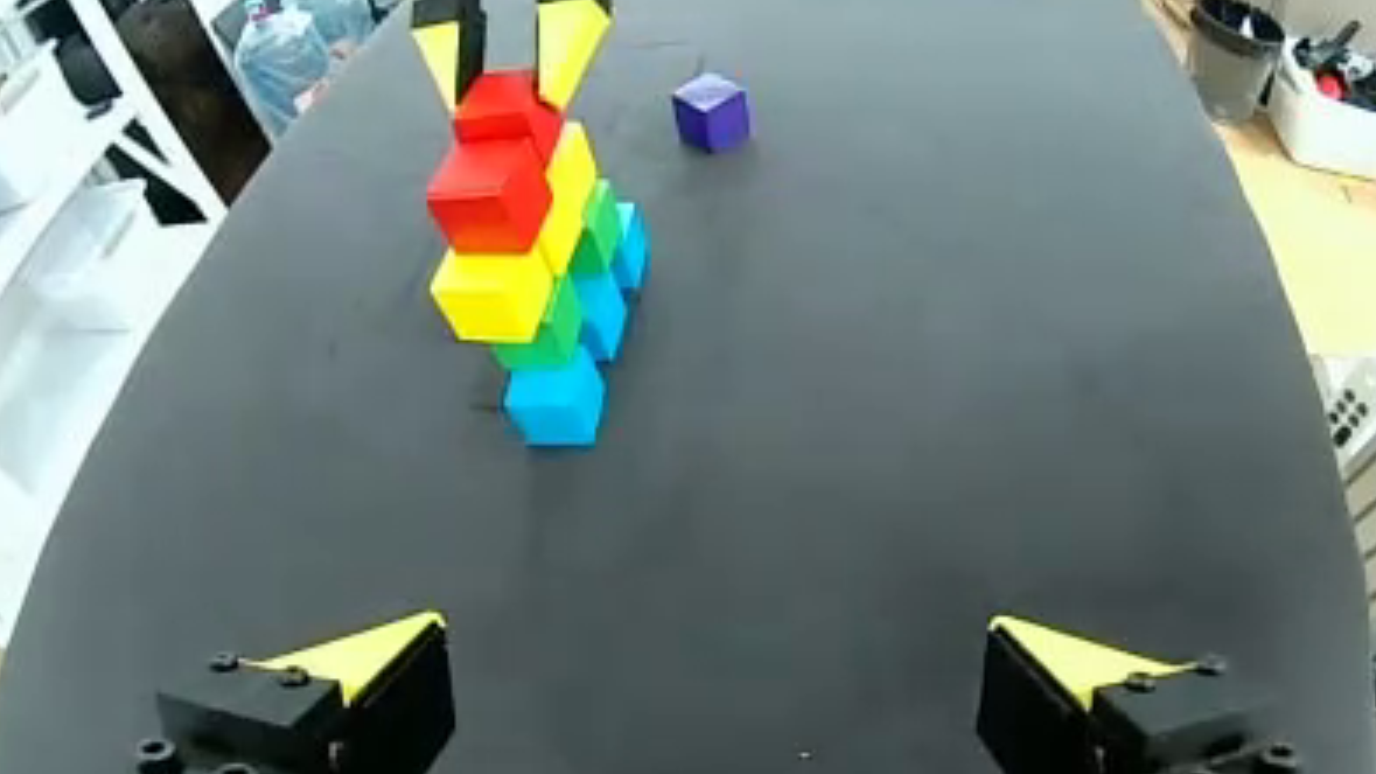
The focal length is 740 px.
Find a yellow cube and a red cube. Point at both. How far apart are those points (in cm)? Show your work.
Yellow cube: pixel (495, 299), depth ~ 24.4 cm
Red cube: pixel (488, 187), depth ~ 22.7 cm
Difference in the image plane ~ 3.5 cm
Depth difference = 24.4 - 22.7 = 1.7 cm
Distance = sqrt(difference in the image plane**2 + depth difference**2) = sqrt(3.5**2 + 1.7**2) = 3.9 cm
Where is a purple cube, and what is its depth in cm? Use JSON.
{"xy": [705, 106], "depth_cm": 38.6}
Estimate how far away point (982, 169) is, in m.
0.373
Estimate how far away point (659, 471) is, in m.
0.292
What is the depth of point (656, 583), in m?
0.264
